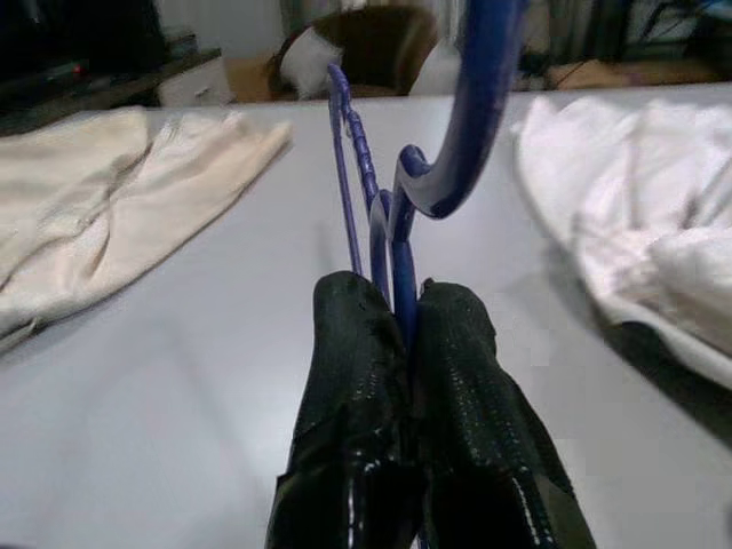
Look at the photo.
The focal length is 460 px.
1. Which object lies further away from the lens, the point at (580, 344) or the point at (29, 280)? Format: JSON
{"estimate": "point at (29, 280)"}
2. In this picture, how far from the camera is the point at (96, 276) (cm)? Format: JSON
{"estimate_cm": 35.0}
3. Range to the point at (44, 444) (cm)? Format: JSON
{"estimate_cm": 23.6}
4. How far into the scene is the point at (542, 121), counting from the camera (cm)? Format: JSON
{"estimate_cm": 51.9}
5. Give me the range from the camera to the point at (702, 217). Give it in cm. Format: JSON
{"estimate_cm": 31.7}
6. how far between the point at (702, 217) and the point at (542, 121)
Give it in cm. Format: JSON
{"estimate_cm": 24.3}
7. Depth reading at the point at (55, 467) (cm)? Format: JSON
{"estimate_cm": 22.4}
